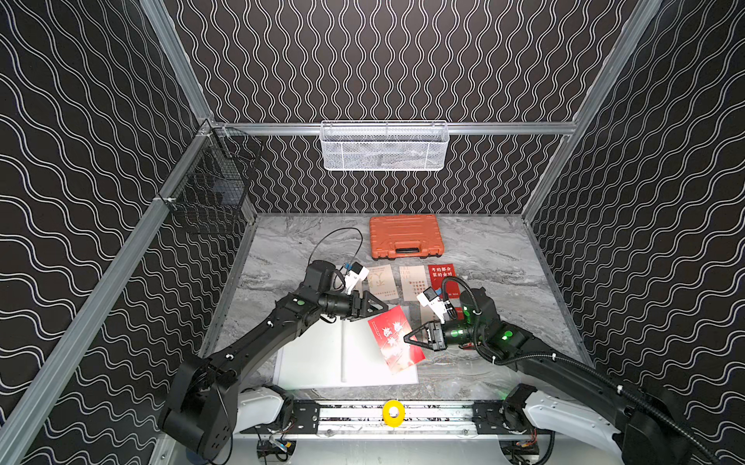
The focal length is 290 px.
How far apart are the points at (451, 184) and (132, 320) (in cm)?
107.5
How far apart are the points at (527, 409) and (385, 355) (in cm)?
32.8
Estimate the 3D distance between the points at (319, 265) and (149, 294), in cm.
43.0
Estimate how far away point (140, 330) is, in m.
0.674
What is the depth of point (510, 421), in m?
0.680
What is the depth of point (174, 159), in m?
0.796
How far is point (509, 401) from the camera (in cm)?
67.6
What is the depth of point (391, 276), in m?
1.041
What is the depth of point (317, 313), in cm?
64.5
